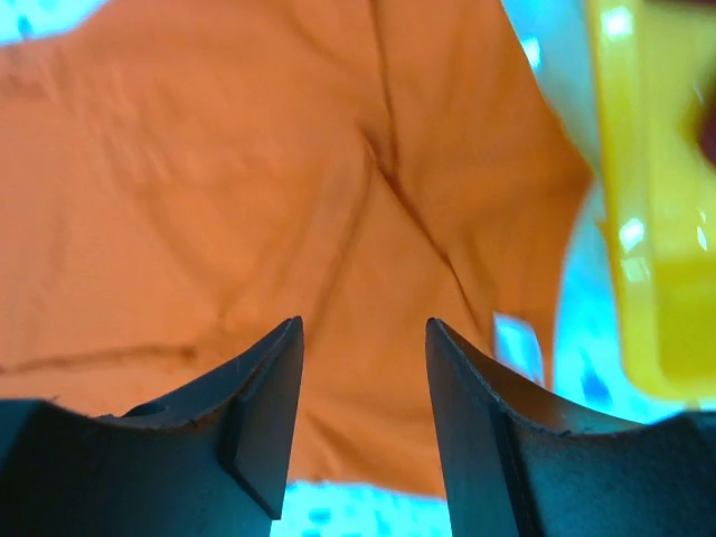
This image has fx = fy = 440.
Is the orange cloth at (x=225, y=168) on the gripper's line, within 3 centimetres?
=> No
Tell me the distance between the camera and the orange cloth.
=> 22.8 centimetres
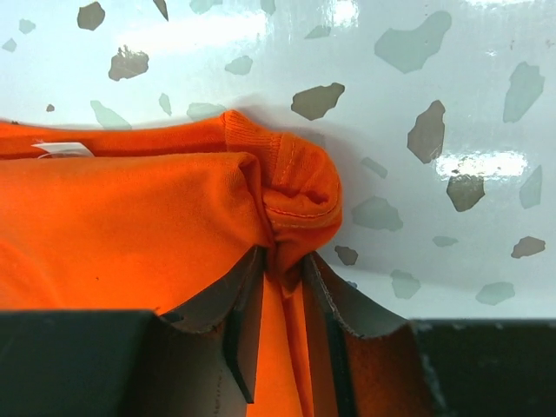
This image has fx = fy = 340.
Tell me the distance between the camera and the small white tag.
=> 15.6 centimetres
